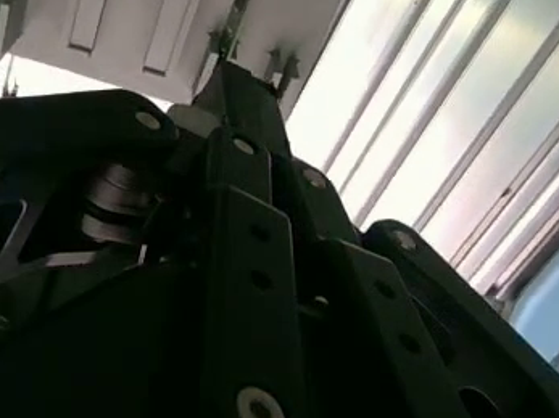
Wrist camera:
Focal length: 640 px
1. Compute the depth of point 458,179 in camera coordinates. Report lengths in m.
0.42 m.
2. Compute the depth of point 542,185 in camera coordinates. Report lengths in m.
0.43 m.
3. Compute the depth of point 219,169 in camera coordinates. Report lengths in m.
0.11 m.
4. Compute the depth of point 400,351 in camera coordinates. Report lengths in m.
0.09 m.
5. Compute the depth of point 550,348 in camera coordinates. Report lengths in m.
0.47 m.
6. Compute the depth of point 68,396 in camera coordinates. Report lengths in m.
0.07 m.
